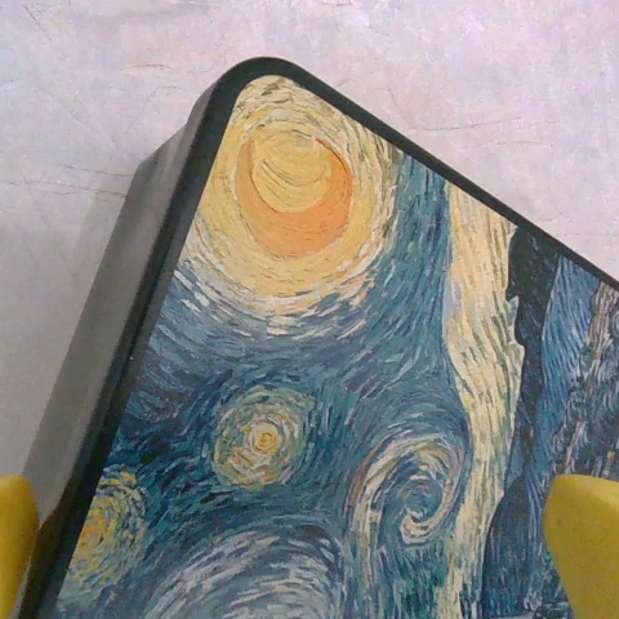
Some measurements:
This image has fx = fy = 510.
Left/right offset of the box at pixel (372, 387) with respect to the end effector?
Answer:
right 2 centimetres
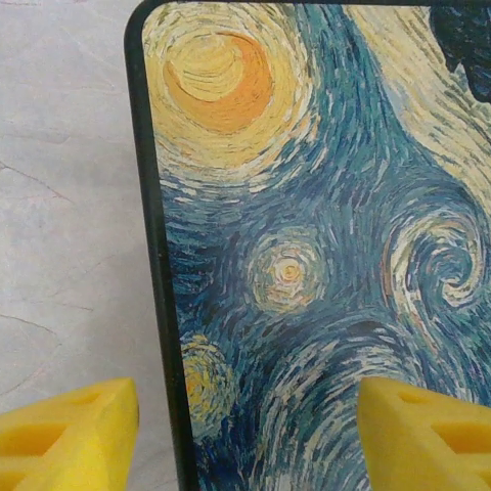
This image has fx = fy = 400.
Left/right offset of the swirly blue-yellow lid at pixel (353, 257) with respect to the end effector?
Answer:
right 3 centimetres
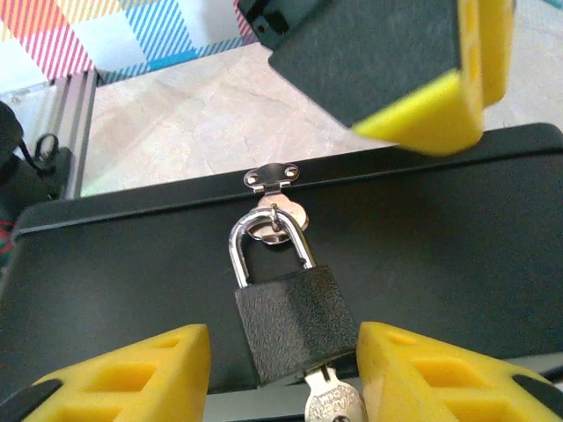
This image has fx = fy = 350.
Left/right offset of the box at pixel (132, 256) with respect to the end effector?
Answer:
left 6 centimetres
